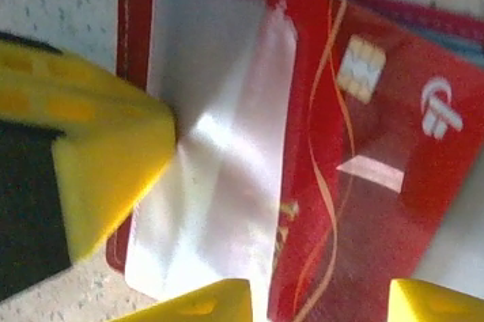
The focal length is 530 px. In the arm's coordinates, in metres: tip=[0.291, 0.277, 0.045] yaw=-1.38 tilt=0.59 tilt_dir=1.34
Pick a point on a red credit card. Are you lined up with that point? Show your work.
Red credit card: pixel (393, 116)
Going straight down, the gripper lands at: (383, 244)
Error right in the picture ≈ 0.002 m
Error up in the picture ≈ 0.029 m
Picture right, in the arm's axes = (cos(yaw), sin(yaw)) = (cos(-1.38), sin(-1.38)) = (0.190, -0.982)
Picture up, in the arm's axes = (-sin(yaw), cos(yaw)) = (0.982, 0.190)
Move = error right · picture right + error up · picture up = 0.002 · (0.190, -0.982) + 0.029 · (0.982, 0.190) = (0.029, 0.004) m
New position = tip + move = (0.291, 0.277) + (0.029, 0.004) = (0.320, 0.281) m
Length of the move = √(0.029² + 0.004²) = 0.029 m
Lined up (within 0.02 m)? 0.029 ≥ 0.02, so no
